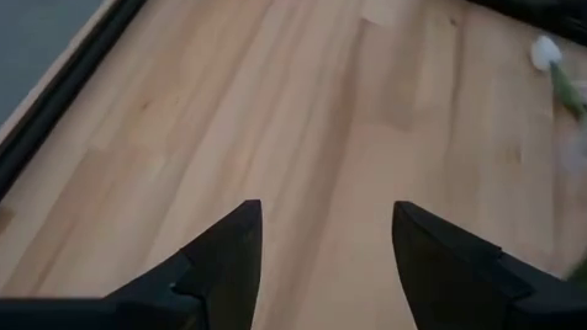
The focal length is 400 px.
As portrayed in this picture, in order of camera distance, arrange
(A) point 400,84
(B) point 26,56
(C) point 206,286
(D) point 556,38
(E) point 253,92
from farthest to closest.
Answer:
(B) point 26,56
(D) point 556,38
(A) point 400,84
(E) point 253,92
(C) point 206,286

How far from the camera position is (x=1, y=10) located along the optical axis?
1421 millimetres

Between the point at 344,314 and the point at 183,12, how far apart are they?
378 millimetres

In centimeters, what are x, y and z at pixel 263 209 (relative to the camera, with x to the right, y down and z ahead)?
(-2.9, 4.3, 38.4)

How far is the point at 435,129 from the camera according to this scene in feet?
1.522

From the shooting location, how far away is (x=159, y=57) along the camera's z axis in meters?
0.437

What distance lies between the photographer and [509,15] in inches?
22.88

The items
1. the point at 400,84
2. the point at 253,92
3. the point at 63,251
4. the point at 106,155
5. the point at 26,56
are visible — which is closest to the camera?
the point at 63,251

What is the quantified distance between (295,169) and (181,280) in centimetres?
34.6

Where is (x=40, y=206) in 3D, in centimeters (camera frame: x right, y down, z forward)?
(-22.0, 3.6, 34.8)

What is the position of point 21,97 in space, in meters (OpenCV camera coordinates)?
(-0.885, -0.219, 1.289)

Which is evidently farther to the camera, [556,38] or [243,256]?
[556,38]

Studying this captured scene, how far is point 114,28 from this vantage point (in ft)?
1.422

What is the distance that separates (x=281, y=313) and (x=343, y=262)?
0.240 ft

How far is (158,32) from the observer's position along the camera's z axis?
0.451 metres

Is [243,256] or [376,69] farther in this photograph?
[376,69]

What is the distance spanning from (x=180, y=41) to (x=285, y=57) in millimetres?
121

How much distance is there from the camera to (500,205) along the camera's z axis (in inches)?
17.18

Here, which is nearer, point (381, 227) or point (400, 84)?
point (381, 227)

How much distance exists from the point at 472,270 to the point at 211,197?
0.329 m

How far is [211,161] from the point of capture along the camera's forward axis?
0.395 meters

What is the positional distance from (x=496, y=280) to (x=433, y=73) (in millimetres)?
482

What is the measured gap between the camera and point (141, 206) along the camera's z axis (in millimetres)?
364
